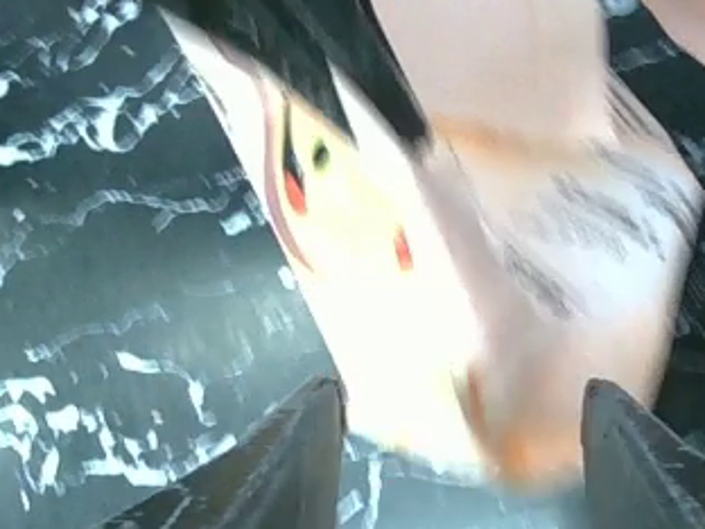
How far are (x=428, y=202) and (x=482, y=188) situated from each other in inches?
0.87

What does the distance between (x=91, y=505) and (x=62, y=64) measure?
0.193 m

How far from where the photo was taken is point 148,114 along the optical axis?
394 millimetres

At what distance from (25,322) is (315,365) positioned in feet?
0.443

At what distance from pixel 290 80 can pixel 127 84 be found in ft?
0.856

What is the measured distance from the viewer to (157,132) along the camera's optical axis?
0.391 meters

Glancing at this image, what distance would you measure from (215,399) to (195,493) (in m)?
0.261

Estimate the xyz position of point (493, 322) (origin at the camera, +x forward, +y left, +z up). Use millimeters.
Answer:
(178, -29, -12)

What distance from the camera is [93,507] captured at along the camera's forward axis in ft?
1.198

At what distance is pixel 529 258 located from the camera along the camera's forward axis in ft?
0.637

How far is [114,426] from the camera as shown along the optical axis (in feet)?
1.212

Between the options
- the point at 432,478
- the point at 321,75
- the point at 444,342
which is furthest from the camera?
the point at 432,478

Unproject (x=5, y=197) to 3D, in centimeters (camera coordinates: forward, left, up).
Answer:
(41.3, 15.1, 2.9)

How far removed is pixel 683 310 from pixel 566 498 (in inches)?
3.03

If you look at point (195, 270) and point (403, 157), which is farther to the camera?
point (195, 270)

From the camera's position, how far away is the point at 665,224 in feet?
0.682

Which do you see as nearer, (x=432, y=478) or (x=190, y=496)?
(x=190, y=496)

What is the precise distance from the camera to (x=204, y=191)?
37.6 cm

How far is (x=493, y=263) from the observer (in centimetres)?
18.7

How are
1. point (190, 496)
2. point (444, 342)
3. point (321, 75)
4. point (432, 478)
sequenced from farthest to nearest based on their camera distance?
point (432, 478), point (444, 342), point (321, 75), point (190, 496)

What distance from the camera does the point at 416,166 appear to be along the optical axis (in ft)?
0.594

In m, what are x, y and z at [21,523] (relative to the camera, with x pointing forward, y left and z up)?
(0.376, 0.133, -0.105)

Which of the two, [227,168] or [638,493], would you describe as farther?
[227,168]
